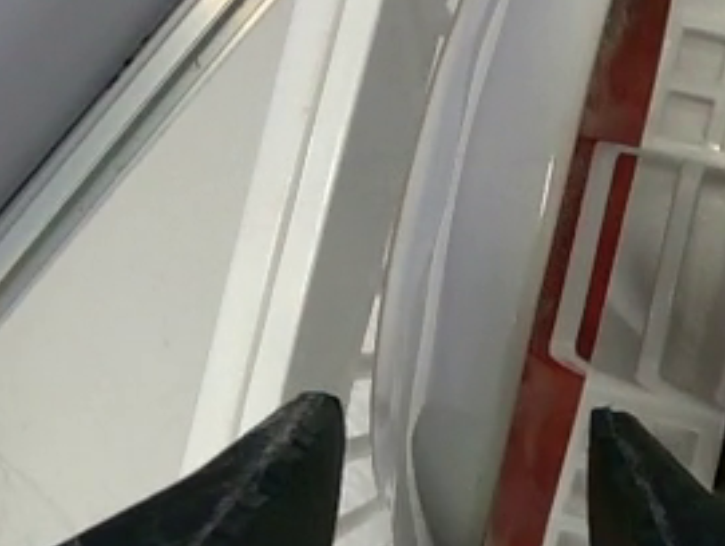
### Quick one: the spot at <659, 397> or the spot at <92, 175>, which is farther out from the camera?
spot at <92, 175>

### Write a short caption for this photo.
Gripper reaching toward pale curved items in a white rack

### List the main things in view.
Dark gripper fingers, pale curved objects, a red strip, white rack-like plastic

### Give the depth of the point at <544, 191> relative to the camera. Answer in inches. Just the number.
4.6

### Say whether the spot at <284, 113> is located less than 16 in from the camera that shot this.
yes

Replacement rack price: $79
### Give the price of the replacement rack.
The replacement rack costs $79.

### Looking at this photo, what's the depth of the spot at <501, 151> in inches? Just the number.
4.7

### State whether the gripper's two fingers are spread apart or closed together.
The two fingers are spread apart.

